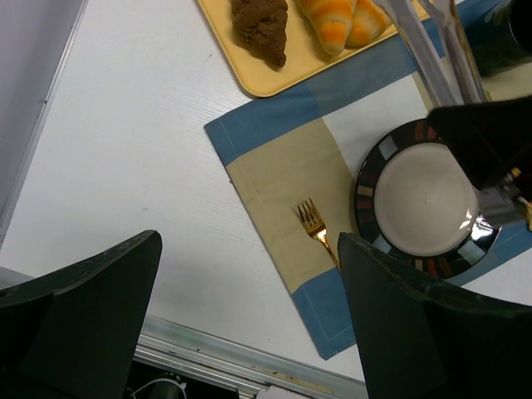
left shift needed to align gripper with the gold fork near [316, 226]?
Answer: No.
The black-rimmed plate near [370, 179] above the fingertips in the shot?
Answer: Yes.
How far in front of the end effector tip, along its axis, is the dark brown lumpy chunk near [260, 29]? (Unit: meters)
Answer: About 0.329 m.
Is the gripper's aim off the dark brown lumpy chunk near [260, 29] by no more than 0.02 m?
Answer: No.
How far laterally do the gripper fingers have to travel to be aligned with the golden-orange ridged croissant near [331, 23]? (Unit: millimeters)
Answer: 90 mm right.
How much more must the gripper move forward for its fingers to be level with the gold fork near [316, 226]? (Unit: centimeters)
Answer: About 17.9 cm.
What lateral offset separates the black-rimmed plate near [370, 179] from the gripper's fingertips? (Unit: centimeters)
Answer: 15.3 cm right.
